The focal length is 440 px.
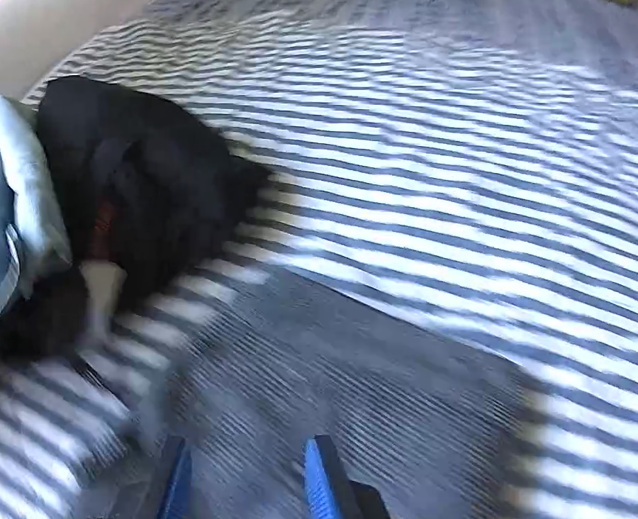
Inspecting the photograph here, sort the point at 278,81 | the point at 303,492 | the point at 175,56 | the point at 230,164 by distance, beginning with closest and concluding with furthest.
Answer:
1. the point at 303,492
2. the point at 230,164
3. the point at 278,81
4. the point at 175,56

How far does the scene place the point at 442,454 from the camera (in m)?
0.205

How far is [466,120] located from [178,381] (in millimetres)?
382

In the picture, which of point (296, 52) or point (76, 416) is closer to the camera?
point (76, 416)

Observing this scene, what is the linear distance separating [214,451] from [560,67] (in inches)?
25.72

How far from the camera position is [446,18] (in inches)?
24.61

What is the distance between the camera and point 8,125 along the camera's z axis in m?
0.273

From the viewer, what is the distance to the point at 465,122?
16.96 inches

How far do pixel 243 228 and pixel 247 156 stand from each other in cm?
9.4

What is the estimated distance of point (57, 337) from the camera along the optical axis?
261 mm

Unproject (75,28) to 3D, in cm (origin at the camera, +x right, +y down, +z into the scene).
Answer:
(-40.2, -43.8, 61.4)

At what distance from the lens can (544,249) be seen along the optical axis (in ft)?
1.079

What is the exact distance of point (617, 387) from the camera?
25.6cm

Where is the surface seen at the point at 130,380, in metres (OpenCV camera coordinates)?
(-0.133, 0.084, 0.280)

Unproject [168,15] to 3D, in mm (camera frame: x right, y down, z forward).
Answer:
(-262, -487, 717)

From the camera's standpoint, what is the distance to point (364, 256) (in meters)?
0.332

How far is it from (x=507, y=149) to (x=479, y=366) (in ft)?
0.858

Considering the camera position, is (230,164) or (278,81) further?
(278,81)

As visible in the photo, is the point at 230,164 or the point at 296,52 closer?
the point at 230,164

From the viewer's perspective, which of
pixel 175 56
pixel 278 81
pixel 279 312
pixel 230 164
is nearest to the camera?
pixel 279 312

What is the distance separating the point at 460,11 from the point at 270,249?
0.613 meters

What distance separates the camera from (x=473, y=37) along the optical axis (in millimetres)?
578

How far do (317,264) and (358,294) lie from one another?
0.041m
